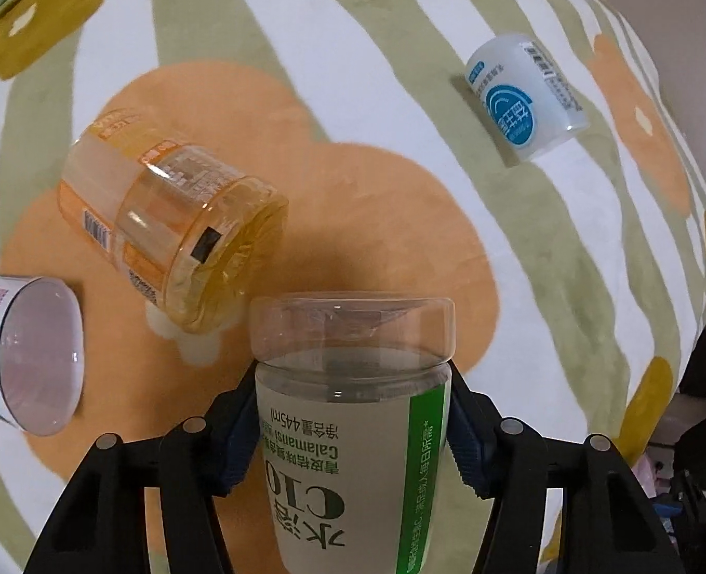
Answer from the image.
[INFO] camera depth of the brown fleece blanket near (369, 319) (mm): No brown fleece blanket visible
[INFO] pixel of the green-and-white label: (354, 485)
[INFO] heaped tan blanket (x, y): Not in the image
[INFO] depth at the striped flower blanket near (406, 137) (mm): 154
